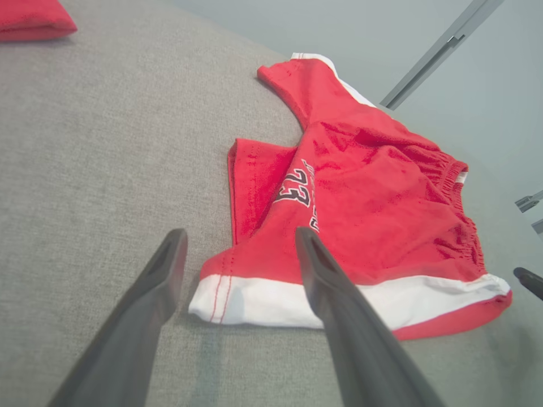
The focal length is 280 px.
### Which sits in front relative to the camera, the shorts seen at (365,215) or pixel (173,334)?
pixel (173,334)

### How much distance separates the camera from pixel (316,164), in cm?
25.3 cm

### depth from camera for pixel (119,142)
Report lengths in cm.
17.0 cm

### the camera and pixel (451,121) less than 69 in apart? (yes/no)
yes

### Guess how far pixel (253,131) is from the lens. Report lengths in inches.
9.7 in

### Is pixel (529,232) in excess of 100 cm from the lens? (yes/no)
no

